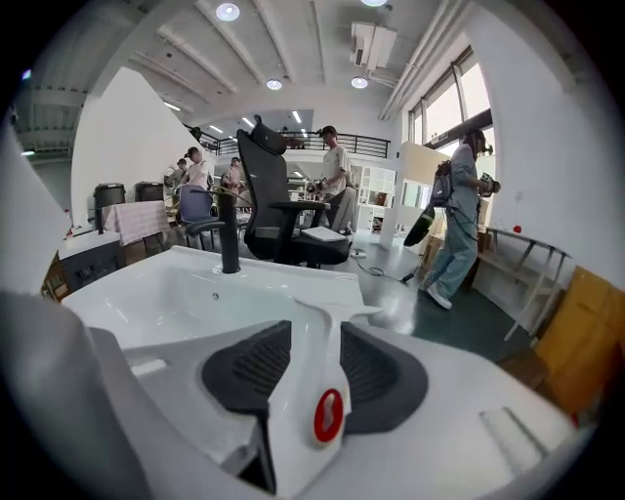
- nearer to lens (the surface at <359, 245> / the surface at <433, 278>): the surface at <433, 278>
- the surface at <234, 300> depth (from camera): 26 cm
- the surface at <410, 291> z-depth: 127 cm
- lens-to-surface at <362, 182> distance: 391 cm
- the surface at <361, 122> depth value: 453 cm
- the surface at <210, 148> distance to camera: 506 cm
